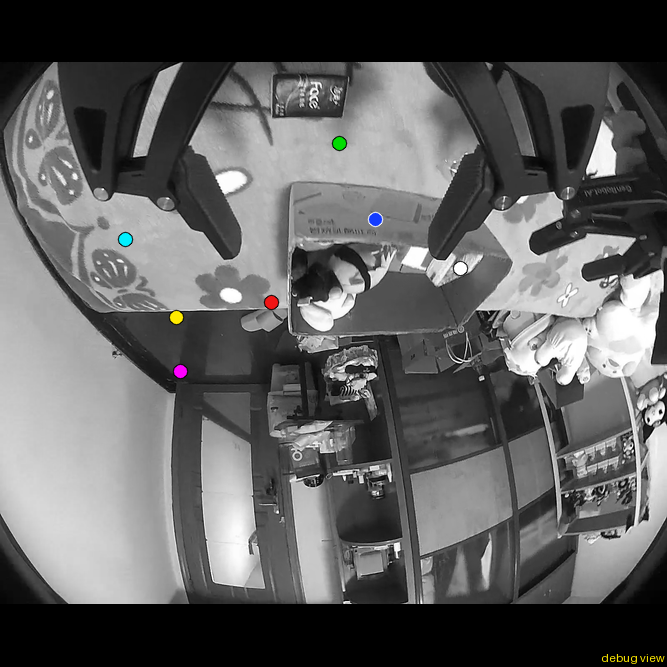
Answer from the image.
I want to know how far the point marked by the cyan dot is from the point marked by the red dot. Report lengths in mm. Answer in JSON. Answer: {"answer_mm": 257}
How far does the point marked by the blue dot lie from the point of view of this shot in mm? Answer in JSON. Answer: {"answer_mm": 222}
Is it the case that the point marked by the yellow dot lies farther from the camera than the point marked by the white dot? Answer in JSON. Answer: {"answer": true}
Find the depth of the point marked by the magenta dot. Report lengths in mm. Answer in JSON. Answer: {"answer_mm": 1698}
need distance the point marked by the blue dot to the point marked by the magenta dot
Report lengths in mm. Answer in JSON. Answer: {"answer_mm": 1967}
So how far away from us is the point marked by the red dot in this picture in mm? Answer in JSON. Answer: {"answer_mm": 416}
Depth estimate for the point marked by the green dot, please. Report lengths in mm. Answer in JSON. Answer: {"answer_mm": 216}
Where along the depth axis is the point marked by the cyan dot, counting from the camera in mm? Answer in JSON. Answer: {"answer_mm": 246}
